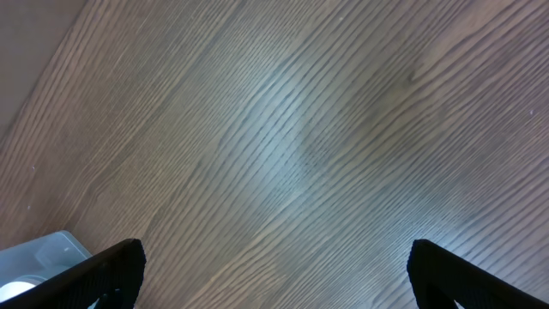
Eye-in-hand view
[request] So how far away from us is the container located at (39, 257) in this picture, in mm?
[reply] 383 millimetres
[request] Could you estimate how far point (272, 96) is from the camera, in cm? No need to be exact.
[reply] 34 centimetres
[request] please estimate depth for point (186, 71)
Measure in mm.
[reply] 351 millimetres
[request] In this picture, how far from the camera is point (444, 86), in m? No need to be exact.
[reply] 0.30 metres
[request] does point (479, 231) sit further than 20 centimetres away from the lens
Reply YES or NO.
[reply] YES
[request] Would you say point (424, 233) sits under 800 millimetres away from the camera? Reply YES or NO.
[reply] YES
